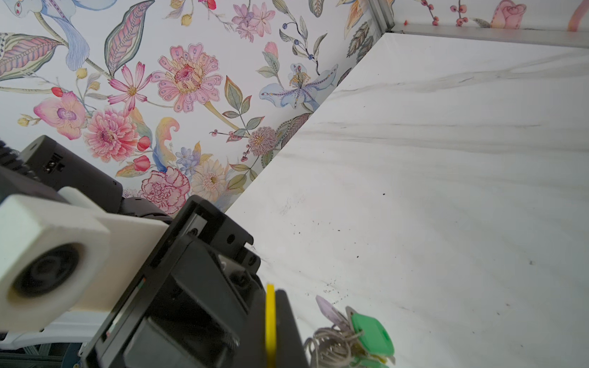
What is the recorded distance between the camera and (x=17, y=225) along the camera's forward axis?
0.061 m

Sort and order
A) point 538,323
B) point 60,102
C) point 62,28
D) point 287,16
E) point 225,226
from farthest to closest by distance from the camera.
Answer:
1. point 287,16
2. point 60,102
3. point 62,28
4. point 538,323
5. point 225,226

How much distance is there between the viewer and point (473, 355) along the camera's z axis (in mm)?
300

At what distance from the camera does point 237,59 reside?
54.9 cm

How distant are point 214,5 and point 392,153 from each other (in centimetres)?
46.3

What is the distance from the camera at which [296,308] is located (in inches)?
17.06

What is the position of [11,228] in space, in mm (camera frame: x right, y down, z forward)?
(-82, 12, 61)

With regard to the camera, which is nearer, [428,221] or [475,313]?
[475,313]

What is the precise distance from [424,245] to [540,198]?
0.454 ft

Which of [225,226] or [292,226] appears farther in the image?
[292,226]

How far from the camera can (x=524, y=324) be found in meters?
0.291

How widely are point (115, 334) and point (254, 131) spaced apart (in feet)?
1.941

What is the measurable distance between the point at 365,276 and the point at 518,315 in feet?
0.546

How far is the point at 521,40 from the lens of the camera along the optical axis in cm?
43.6

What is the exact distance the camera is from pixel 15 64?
367 mm

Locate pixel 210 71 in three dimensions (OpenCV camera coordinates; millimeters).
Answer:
(-202, -251, 532)

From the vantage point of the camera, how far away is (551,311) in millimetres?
286

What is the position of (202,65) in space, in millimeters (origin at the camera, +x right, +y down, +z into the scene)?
(-215, -258, 519)

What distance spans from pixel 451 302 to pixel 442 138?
238 mm

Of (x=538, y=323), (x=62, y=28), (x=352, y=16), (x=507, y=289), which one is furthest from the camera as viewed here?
(x=352, y=16)

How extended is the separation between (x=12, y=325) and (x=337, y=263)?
0.404 m

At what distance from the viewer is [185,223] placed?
0.142 m

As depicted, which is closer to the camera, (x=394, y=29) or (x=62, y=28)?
(x=62, y=28)
